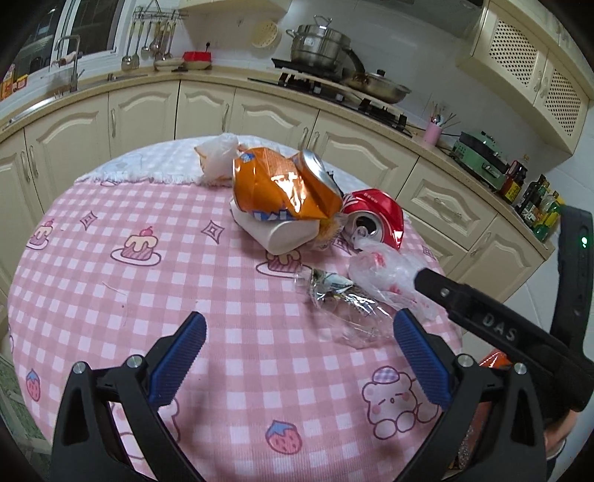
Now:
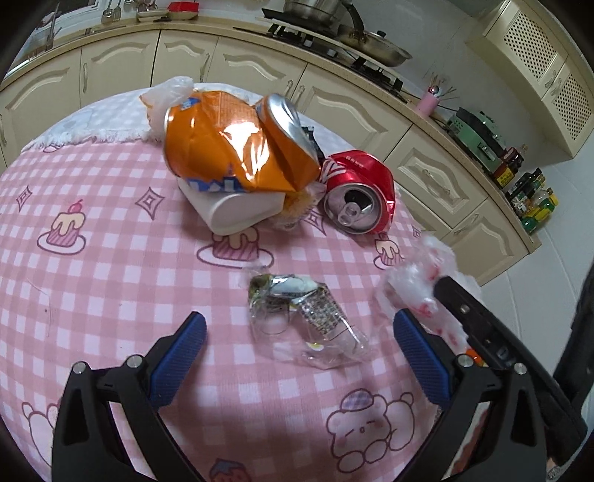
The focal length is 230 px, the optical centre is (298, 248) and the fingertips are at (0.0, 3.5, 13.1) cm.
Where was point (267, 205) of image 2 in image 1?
[308, 230]
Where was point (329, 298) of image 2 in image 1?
[360, 293]
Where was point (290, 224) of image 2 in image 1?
[324, 245]
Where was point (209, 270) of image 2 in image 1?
[266, 278]
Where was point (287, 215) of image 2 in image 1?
[321, 239]
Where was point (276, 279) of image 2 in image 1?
[328, 273]
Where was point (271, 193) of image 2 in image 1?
[311, 220]
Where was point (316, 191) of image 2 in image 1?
[340, 219]
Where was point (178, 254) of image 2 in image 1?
[241, 268]
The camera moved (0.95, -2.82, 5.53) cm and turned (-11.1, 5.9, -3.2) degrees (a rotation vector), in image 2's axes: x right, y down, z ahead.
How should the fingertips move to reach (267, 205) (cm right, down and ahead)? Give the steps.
In image 1: (308, 230)
Lens distortion: small
Without the rotation = (308, 230) rotated by (11.1, -5.9, 3.2) degrees = (286, 184)
Shift in y = 184 - 205 = -21 px
Pixels from centre = 184 - 248 = -64 px
Depth = (focal length × move down - pixels from centre × move ahead) / shift = (230 × (-2.82) - (-64) × 5.53) / (-21) = (-648.6 - (-353.92)) / (-21) = -294.68 / (-21) = 14.0 cm
Right of the camera = (x - centre x) × depth / focal length = (267 - 298) × 14.0 / 230 = -1.9 cm
Down from the camera = (y - centre y) × depth / focal length = (205 - 248) × 14.0 / 230 = -2.6 cm
From the fingertips = (right, down, depth) - fingertips = (-1.9, -2.6, 14.0) - (0.0, 3.5, 13.1) = (-1.9, -6.1, 0.9) cm
Between the fingers? no
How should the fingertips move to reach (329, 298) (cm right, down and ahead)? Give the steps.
In image 1: (360, 293)
Lens distortion: small
Without the rotation = (360, 293) rotated by (11.1, -5.9, 3.2) degrees = (333, 250)
Shift in y = 250 - 298 = -48 px
Pixels from centre = 250 - 248 = 2 px
Depth = (focal length × move down - pixels from centre × move ahead) / shift = (230 × (-2.82) - 2 × 5.53) / (-48) = (-648.6 - 11.06) / (-48) = -659.66 / (-48) = 13.7 cm
Right of the camera = (x - centre x) × depth / focal length = (329 - 298) × 13.7 / 230 = 1.8 cm
Down from the camera = (y - centre y) × depth / focal length = (298 - 248) × 13.7 / 230 = 3.0 cm
From the fingertips = (right, down, depth) - fingertips = (1.8, 3.0, 13.7) - (0.0, 3.5, 13.1) = (1.8, -0.5, 0.6) cm
Between the fingers? maybe
